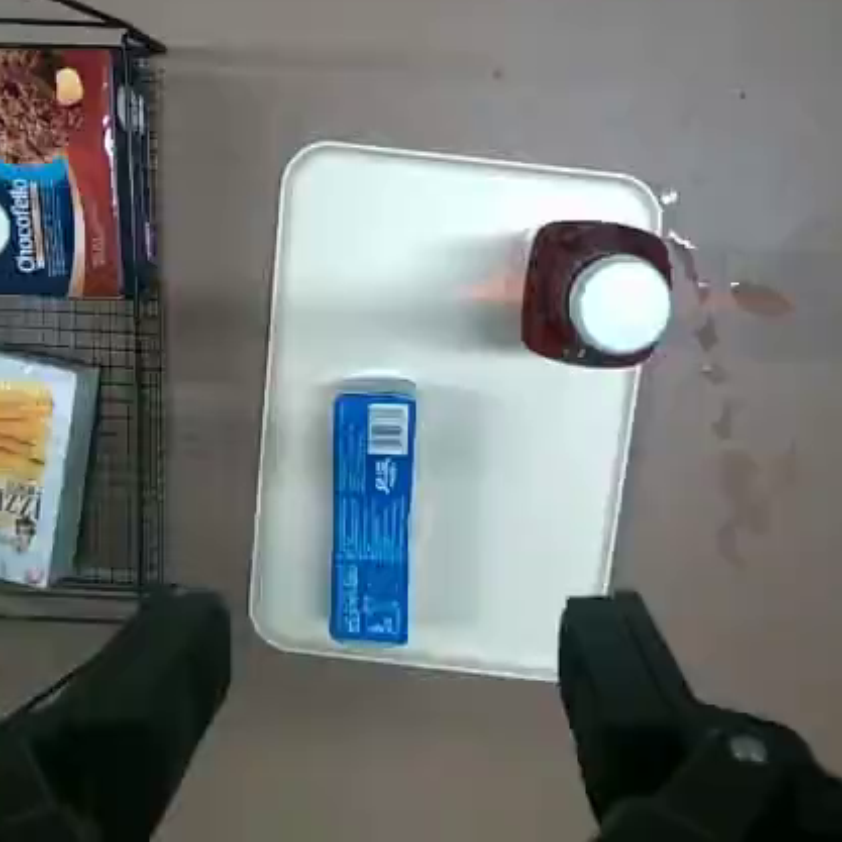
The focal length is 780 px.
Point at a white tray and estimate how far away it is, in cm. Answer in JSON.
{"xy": [400, 257], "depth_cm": 55.6}
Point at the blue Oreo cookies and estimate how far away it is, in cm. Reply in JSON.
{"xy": [372, 515], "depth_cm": 52.2}
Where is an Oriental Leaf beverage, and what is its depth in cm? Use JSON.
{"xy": [602, 291], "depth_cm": 31.5}
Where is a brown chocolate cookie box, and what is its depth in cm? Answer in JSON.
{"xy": [37, 178], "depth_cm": 49.3}
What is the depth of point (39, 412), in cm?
53.1
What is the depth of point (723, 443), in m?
0.574
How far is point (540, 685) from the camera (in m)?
0.605
